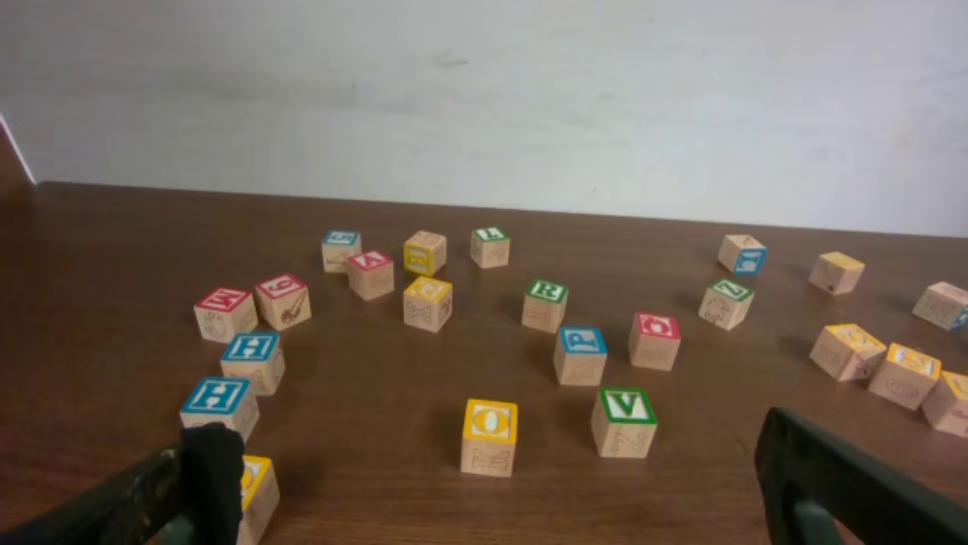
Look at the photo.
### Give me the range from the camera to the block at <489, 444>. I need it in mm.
279 mm

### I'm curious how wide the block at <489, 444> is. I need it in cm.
3.1 cm

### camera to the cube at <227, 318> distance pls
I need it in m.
0.369 m

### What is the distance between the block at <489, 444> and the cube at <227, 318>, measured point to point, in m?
0.225 m

